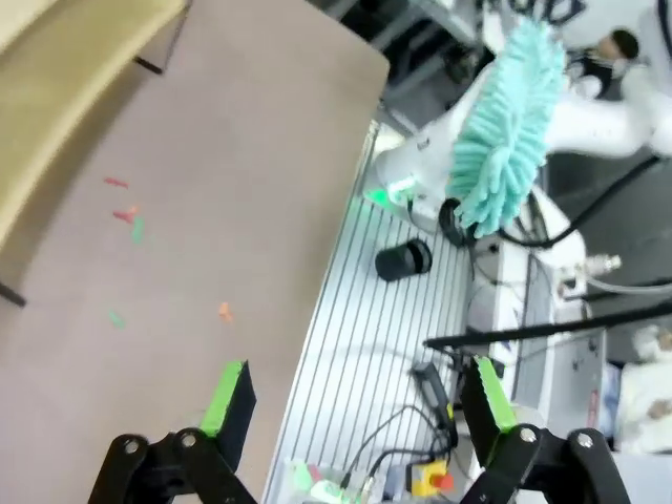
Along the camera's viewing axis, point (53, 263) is 37.7 centimetres out.
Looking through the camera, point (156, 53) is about 51.3 centimetres away.
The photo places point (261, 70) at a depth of 64.5 centimetres.
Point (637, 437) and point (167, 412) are 165.2 centimetres apart.
